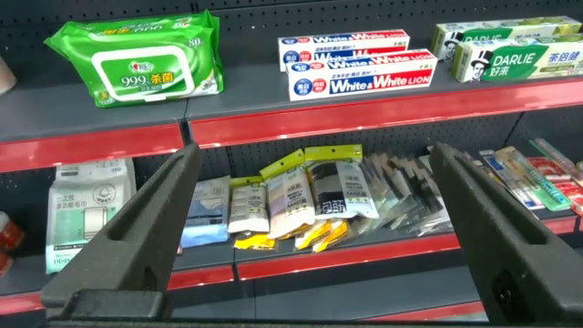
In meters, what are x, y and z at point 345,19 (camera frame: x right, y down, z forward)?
(0.119, -0.308, 0.624)

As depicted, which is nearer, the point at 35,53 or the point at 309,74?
the point at 309,74

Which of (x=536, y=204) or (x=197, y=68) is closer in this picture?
(x=197, y=68)

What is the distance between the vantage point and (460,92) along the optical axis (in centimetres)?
43.1

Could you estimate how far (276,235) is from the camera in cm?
71.0

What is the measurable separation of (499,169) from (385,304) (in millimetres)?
532

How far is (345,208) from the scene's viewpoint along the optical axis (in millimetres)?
669

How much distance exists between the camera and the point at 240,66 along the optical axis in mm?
521

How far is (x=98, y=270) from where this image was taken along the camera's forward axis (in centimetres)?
6.8

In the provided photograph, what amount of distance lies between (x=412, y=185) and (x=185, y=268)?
597mm

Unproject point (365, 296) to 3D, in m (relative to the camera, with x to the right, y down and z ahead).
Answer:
(0.249, 0.421, 0.973)

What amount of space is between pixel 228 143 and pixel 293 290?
2.410ft

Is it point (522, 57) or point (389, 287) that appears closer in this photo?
point (522, 57)

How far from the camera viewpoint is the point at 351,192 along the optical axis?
2.299ft

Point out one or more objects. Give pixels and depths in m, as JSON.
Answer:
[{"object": "green wipes pack", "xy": [137, 59], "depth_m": 0.389}]

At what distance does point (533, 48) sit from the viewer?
41.8 cm

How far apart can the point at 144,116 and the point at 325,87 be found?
259mm

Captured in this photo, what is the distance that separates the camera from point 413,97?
1.399 feet
